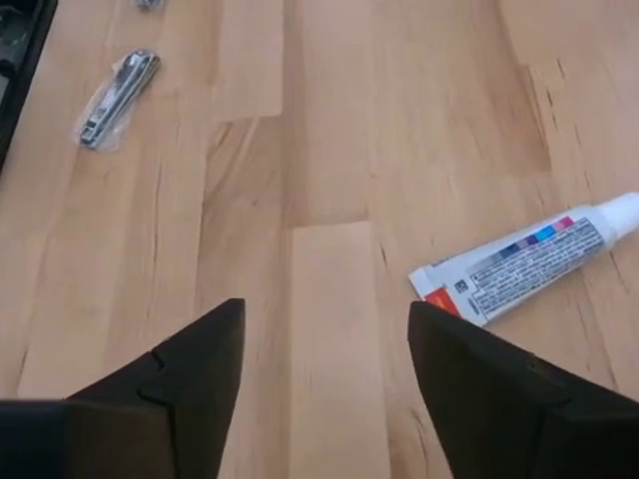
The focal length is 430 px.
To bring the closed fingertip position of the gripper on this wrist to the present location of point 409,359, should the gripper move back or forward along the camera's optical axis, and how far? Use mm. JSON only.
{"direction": "forward", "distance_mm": 83}

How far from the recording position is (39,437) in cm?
3.3

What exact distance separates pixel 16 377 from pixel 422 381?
217 mm

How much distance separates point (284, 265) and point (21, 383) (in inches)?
5.82

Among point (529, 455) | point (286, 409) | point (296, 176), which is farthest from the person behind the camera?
point (296, 176)

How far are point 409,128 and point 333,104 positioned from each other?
48 mm

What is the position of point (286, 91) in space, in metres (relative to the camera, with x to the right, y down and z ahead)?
(-0.021, -0.093, 0.270)

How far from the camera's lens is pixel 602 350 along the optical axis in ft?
0.61

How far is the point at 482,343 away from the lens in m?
0.08

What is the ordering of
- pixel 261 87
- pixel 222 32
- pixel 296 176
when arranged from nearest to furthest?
pixel 296 176 < pixel 261 87 < pixel 222 32

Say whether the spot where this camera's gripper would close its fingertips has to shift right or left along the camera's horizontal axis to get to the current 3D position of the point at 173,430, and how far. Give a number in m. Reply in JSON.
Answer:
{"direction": "left", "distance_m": 0.025}

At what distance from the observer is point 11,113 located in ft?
0.96

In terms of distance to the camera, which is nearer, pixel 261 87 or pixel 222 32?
pixel 261 87

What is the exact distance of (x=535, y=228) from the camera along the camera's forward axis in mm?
193

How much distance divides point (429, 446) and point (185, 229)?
0.16 metres

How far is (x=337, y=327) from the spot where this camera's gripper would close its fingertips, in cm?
9.6

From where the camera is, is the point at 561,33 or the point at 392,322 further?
the point at 561,33

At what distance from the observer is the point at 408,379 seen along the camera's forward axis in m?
0.19

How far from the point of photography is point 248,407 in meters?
0.19

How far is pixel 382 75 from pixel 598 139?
0.394ft

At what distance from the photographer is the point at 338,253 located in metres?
0.22

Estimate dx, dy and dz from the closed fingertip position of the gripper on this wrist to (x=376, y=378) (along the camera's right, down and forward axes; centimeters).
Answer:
(2.0, 4.2, 8.2)

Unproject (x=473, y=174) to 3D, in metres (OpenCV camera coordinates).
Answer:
(0.079, -0.033, 0.227)

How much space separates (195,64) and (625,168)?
26.0 centimetres

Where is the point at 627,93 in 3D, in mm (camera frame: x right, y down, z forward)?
(162, -77, 236)

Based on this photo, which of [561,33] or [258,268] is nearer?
[258,268]

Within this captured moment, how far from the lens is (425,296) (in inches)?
7.87
